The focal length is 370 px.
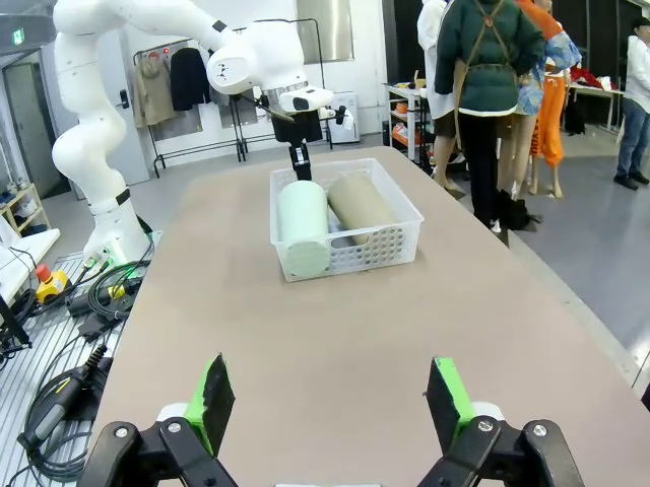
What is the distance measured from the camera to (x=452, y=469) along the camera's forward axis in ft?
0.25

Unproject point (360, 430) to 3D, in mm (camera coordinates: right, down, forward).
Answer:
(28, 166, 319)

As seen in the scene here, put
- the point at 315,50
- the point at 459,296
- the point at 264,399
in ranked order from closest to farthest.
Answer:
1. the point at 264,399
2. the point at 459,296
3. the point at 315,50

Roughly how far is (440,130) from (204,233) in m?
1.95

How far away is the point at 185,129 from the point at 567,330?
13.175 ft

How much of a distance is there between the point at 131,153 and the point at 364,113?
8.470ft

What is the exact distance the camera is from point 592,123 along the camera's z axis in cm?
415.6

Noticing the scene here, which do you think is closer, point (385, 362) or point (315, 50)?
point (385, 362)

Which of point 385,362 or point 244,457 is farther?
point 385,362

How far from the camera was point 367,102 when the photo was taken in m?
3.86

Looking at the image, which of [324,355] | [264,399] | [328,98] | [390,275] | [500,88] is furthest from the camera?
[500,88]

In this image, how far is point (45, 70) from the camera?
2.54 meters

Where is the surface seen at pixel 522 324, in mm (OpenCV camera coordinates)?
(237, 86, 406)

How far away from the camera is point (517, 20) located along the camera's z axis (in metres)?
1.41

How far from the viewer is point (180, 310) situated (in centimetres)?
49.2

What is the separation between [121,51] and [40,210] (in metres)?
1.71

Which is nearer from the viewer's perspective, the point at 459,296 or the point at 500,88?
the point at 459,296

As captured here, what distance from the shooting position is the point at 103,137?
0.70m

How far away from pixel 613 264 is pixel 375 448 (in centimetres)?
219.2

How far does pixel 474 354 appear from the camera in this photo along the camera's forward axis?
1.243 feet

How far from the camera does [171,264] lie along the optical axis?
0.60 meters

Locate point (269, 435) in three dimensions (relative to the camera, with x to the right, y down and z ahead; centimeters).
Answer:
(-5.8, 17.4, 32.1)

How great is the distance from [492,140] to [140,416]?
77.24 inches
